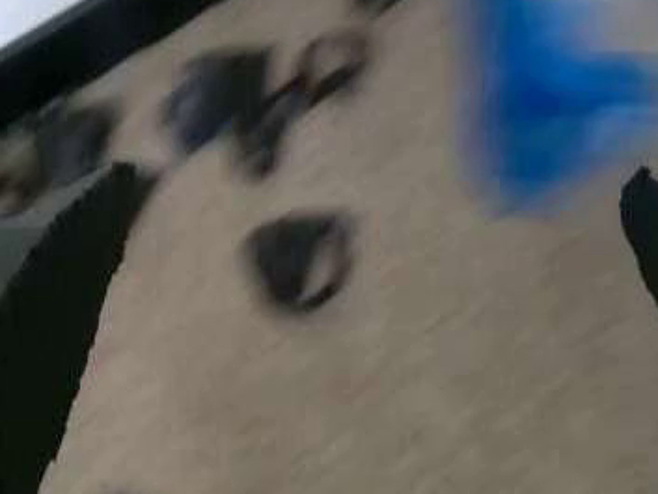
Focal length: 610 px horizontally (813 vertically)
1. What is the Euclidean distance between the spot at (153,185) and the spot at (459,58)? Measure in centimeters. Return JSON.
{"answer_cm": 21.9}
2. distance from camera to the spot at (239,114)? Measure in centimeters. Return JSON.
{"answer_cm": 41.9}
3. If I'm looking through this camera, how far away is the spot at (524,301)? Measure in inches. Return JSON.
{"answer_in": 13.2}
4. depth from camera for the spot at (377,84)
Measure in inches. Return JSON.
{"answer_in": 16.4}
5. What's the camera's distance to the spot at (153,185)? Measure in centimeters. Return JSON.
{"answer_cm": 40.4}
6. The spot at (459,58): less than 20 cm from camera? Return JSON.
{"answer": false}
